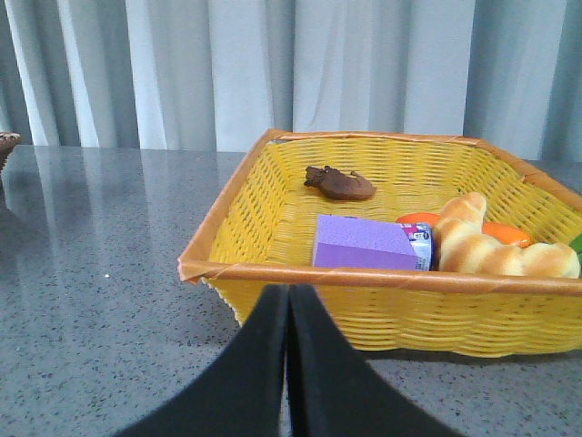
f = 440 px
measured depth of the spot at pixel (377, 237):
0.291 m.
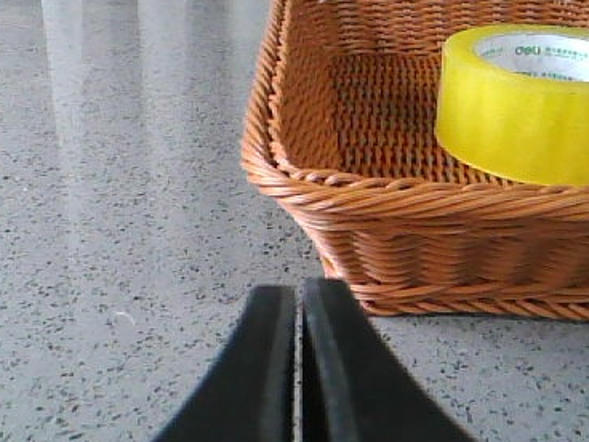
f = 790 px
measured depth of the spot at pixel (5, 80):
0.537 m.
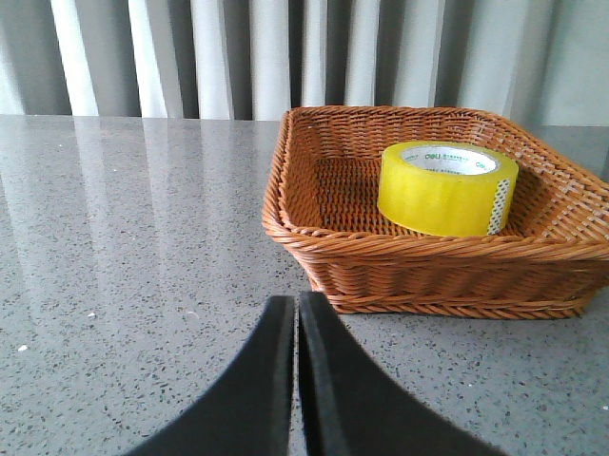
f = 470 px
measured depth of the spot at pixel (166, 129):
0.701 m.
